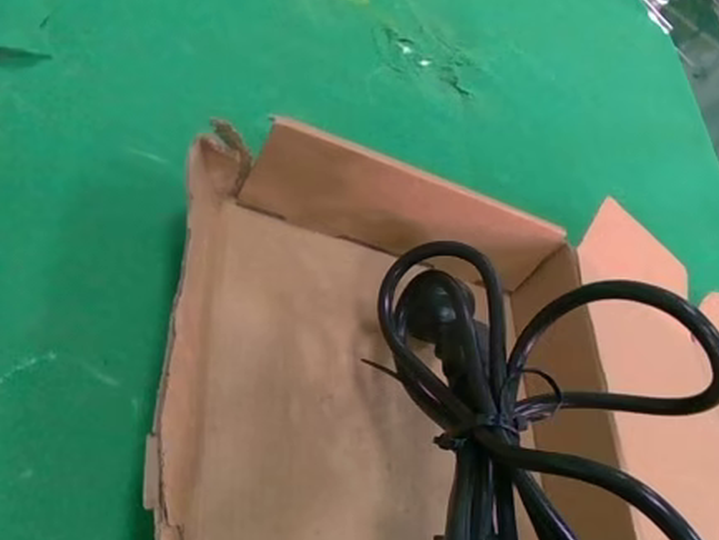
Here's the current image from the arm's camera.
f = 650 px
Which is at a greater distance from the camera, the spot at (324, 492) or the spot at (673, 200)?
the spot at (673, 200)

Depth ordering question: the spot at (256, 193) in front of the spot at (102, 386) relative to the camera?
no

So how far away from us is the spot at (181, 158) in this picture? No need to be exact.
33 centimeters

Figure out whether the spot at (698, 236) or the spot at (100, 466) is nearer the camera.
the spot at (100, 466)

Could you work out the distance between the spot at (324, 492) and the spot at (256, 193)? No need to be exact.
14 centimeters

